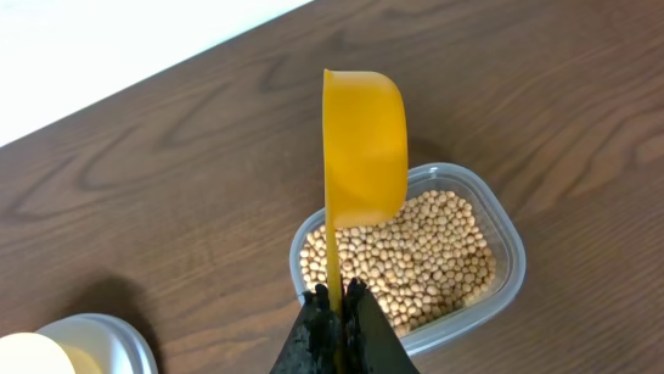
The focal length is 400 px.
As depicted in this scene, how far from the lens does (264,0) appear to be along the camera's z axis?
1.551ft

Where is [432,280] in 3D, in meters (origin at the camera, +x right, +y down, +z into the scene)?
(0.077, 0.072, 0.305)

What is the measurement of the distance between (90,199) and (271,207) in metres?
0.21

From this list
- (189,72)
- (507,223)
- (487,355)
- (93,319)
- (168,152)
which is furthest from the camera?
(189,72)

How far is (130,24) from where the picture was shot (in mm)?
430

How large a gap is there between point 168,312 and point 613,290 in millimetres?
387

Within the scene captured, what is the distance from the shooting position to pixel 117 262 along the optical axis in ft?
1.31

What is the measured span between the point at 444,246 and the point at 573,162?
0.16 metres

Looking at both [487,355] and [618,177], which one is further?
[618,177]

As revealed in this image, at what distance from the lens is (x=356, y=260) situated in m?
0.30

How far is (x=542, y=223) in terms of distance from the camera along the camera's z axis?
0.34 metres

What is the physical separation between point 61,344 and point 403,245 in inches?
10.64

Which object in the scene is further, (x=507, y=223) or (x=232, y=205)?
(x=232, y=205)

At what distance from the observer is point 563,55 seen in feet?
1.34

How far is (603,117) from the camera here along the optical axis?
374mm

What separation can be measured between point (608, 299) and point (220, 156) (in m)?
0.38

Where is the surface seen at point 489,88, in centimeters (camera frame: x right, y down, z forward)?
(16.3, -10.2, 40.7)

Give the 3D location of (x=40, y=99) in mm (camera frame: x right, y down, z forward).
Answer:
(-343, -103, 457)

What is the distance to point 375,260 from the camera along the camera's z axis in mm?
298

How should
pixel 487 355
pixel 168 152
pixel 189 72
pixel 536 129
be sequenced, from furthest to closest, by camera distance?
pixel 189 72 > pixel 168 152 > pixel 536 129 > pixel 487 355

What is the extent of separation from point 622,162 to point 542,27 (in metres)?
0.17

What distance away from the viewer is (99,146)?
1.517 ft

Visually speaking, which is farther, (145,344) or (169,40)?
(169,40)
